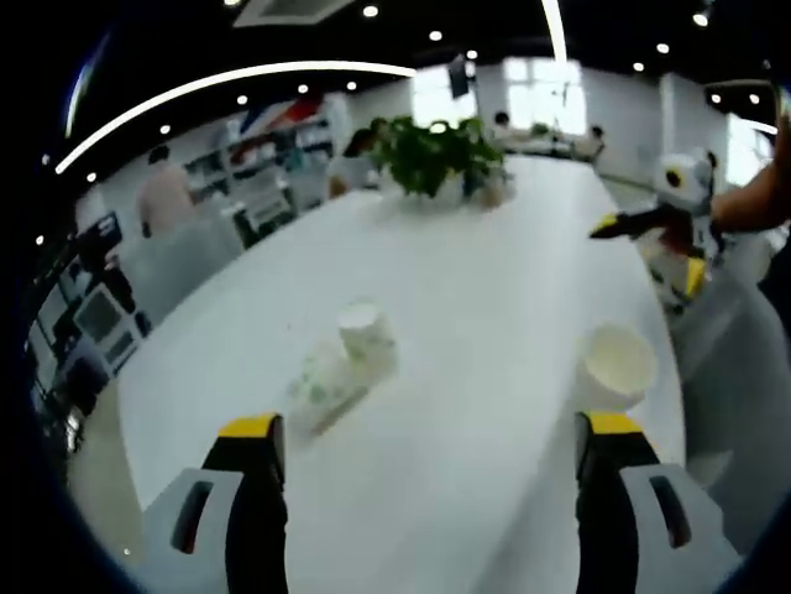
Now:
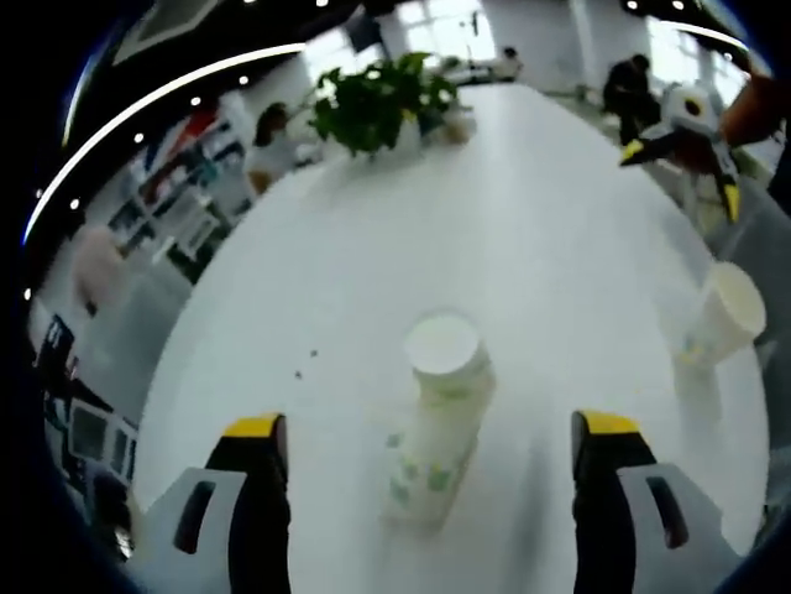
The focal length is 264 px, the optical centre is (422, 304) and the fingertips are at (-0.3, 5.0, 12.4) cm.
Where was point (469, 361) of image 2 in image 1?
[368, 326]
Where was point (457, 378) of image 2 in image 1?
[358, 336]
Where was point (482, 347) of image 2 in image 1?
[383, 323]
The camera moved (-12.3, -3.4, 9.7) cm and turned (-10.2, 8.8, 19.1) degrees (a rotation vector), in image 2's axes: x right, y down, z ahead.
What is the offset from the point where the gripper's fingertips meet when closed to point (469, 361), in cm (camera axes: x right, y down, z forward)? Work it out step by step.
In image 1: (368, 326)
Lens distortion: small
With the camera's turn undone = (368, 326) rotated by (10.2, -8.8, -19.1) degrees = (328, 304)
Parallax in x = 328 - 469 = -141 px
Pixels from centre = 328 - 422 = -94 px
Depth = (focal length * move right - pixels from centre * move ahead) / parallax = (264 * (-12.3) - (-94) * 9.7) / (-141) = (-3247.2 - (-911.8)) / (-141) = -2335.4 / (-141) = 16.6 cm
Right of the camera = (x - centre x) * depth / focal length = (469 - 422) * 16.6 / 264 = 3.0 cm
Down from the camera = (y - centre y) * depth / focal length = (361 - 304) * 16.6 / 264 = 3.6 cm
From the fingertips = (right, down, depth) - fingertips = (3.0, 3.6, 16.6) - (-0.3, 5.0, 12.4) = (3.3, -1.4, 4.2) cm
Between the fingers? no
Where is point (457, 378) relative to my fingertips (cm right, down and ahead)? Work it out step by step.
In image 1: (358, 336)
Lens distortion: small
With the camera's turn undone = (358, 336) rotated by (10.2, -8.8, -19.1) degrees = (322, 317)
Parallax in x = 322 - 457 = -135 px
Pixels from centre = 322 - 422 = -100 px
Depth = (focal length * move right - pixels from centre * move ahead) / parallax = (264 * (-12.3) - (-100) * 9.7) / (-135) = (-3247.2 - (-970)) / (-135) = -2277.2 / (-135) = 16.9 cm
Right of the camera: about 2.3 cm
Down from the camera: about 4.9 cm
From the fingertips = (right, down, depth) - fingertips = (2.3, 4.9, 16.9) - (-0.3, 5.0, 12.4) = (2.6, -0.1, 4.5) cm
Between the fingers? no
